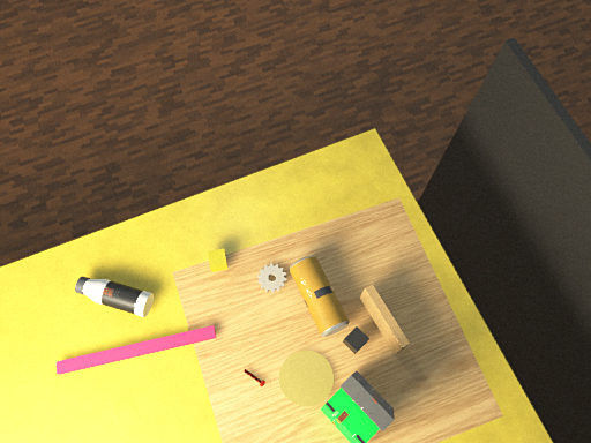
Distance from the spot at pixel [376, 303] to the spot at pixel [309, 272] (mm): 123
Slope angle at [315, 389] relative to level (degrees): 0
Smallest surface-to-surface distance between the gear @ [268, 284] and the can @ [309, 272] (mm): 10
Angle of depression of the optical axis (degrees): 67
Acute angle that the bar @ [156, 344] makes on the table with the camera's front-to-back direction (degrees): 73
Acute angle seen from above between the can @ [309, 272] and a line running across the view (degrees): 65
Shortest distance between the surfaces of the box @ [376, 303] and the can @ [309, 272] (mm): 42
